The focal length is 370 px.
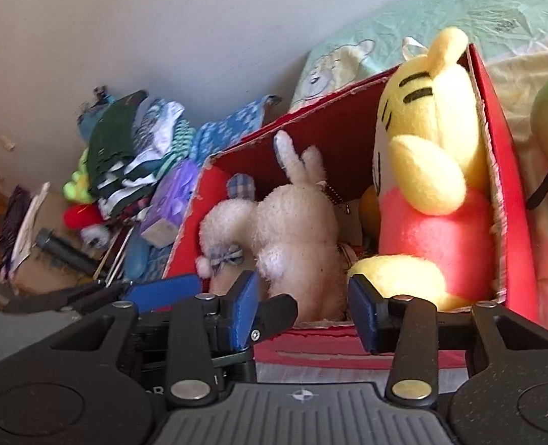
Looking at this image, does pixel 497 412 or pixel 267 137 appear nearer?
pixel 497 412

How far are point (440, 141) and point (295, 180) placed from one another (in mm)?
153

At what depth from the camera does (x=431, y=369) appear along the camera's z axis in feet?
0.205

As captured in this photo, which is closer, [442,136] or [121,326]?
[121,326]

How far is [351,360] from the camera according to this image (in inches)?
10.28

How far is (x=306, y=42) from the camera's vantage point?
69.1 cm

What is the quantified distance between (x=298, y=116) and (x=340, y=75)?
0.292m

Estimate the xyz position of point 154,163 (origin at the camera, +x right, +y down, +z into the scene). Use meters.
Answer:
(-0.261, -0.125, 0.786)

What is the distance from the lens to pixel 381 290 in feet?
0.512

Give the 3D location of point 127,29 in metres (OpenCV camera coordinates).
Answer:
(-0.355, -0.441, 0.755)

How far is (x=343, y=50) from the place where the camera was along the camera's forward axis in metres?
0.594

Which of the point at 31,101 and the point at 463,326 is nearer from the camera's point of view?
the point at 463,326

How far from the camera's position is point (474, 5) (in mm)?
415

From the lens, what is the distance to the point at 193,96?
35.89 inches

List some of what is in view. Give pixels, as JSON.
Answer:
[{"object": "yellow tiger plush", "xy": [429, 143]}, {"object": "red cardboard box", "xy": [513, 244]}]

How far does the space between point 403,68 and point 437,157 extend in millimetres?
74

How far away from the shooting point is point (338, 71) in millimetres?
571

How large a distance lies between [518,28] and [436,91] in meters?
0.311
